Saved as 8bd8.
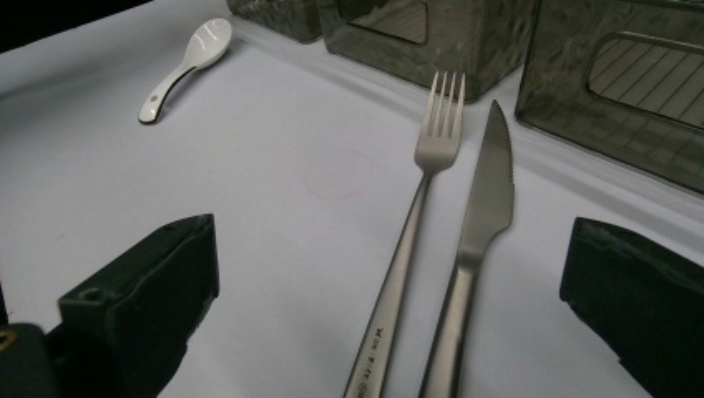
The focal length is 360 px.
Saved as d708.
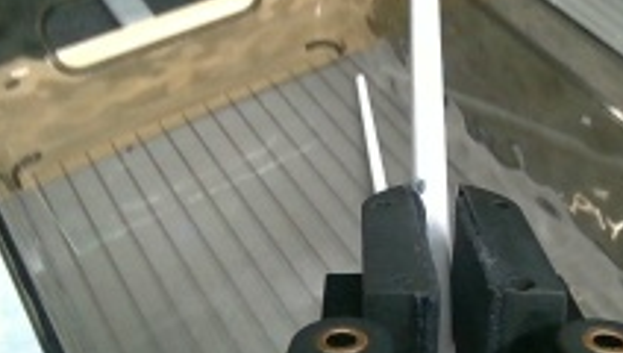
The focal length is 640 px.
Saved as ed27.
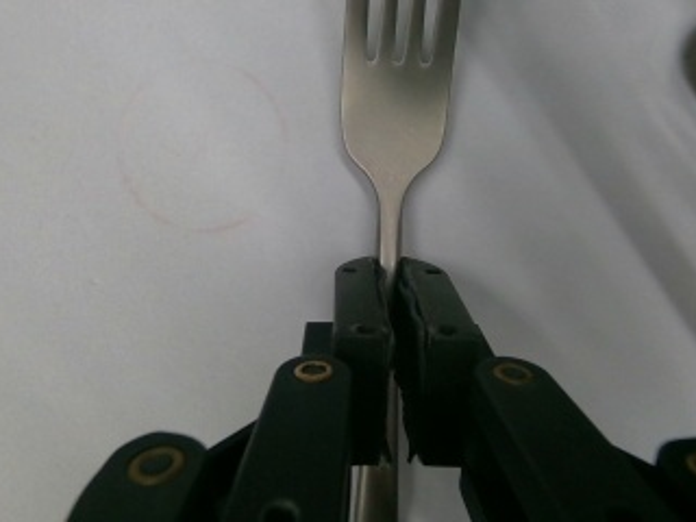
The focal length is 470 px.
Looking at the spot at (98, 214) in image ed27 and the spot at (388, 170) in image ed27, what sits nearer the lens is the spot at (388, 170) in image ed27.
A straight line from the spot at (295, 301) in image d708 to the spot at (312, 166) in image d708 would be 60 millimetres long.
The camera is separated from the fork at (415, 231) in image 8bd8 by 171 millimetres.
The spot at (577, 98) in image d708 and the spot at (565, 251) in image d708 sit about 59 millimetres from each other.
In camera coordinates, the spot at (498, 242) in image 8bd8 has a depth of 162 millimetres.
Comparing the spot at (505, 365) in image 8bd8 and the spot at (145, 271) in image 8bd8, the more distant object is the spot at (505, 365) in image 8bd8.
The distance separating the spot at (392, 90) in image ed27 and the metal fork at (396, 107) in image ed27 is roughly 3 millimetres.
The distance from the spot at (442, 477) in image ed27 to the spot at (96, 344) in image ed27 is 85 millimetres.
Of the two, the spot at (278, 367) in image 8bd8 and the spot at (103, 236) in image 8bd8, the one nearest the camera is the spot at (278, 367) in image 8bd8.
